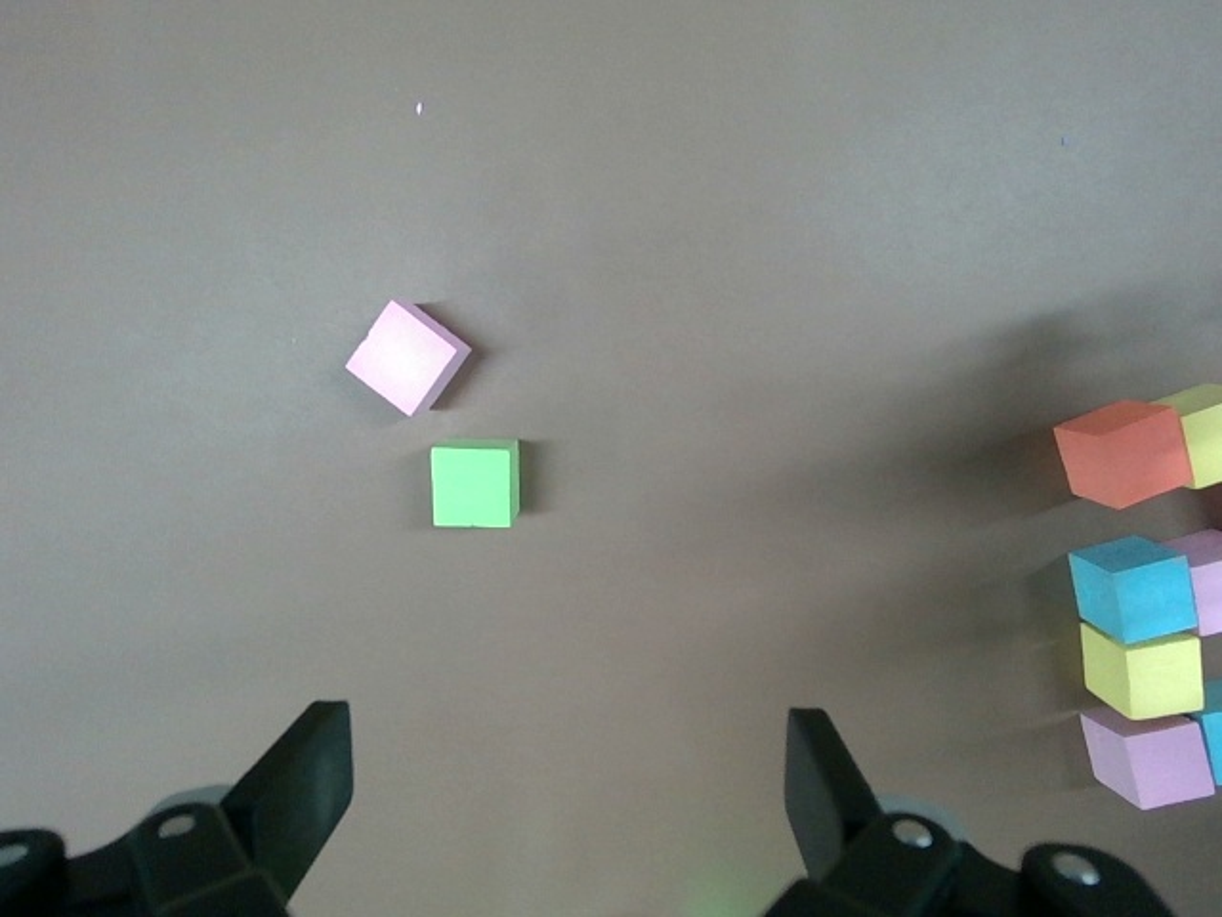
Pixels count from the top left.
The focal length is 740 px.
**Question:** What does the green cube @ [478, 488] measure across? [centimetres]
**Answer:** ~6.4 centimetres.

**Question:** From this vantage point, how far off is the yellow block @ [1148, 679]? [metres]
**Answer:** ~0.586 metres.

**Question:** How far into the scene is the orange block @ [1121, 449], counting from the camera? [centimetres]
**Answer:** ~54.4 centimetres.

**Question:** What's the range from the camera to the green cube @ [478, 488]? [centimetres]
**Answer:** ~55.8 centimetres.

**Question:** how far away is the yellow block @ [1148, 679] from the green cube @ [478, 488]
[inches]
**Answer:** ~21.7 inches.

